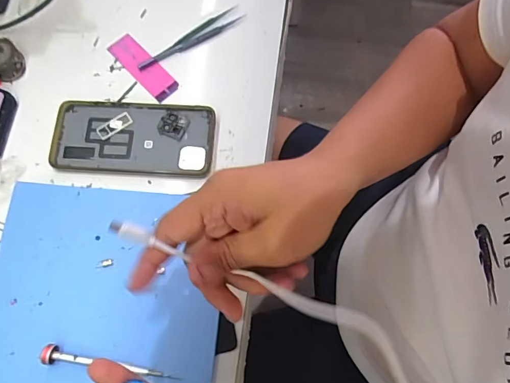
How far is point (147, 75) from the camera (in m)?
0.425
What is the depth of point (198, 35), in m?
0.427
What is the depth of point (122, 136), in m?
0.400
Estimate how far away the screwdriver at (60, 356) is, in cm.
33.7
